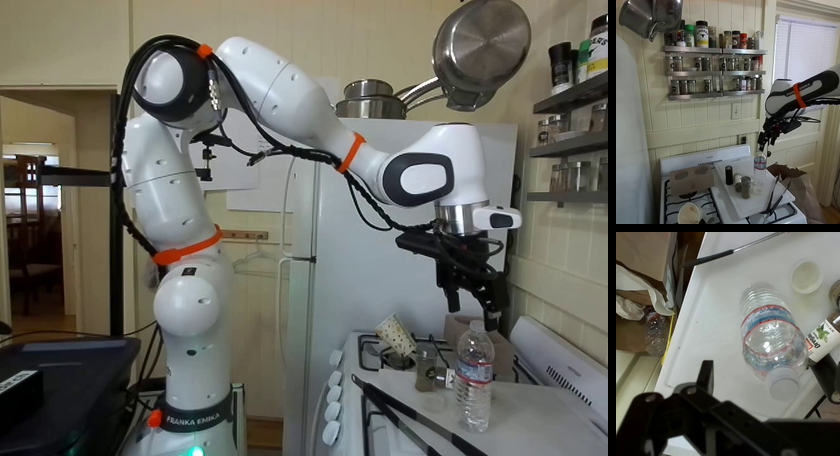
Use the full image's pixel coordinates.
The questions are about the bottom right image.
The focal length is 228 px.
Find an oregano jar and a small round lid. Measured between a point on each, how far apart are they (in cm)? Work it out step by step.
Oregano jar: pixel (824, 339), depth ≈ 34.1 cm
Small round lid: pixel (806, 277), depth ≈ 32.4 cm
Gap in the image plane ≈ 9.4 cm
Depth gap = 34.1 − 32.4 = 1.7 cm
Straight-line distance = √(gap in the image plane² + depth gap²) = √(9.4² + 1.7²) = 9.6 cm
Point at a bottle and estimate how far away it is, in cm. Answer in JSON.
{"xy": [769, 334], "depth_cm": 20.8}
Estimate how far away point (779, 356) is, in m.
0.20
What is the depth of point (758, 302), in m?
0.26
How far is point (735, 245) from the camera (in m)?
0.31
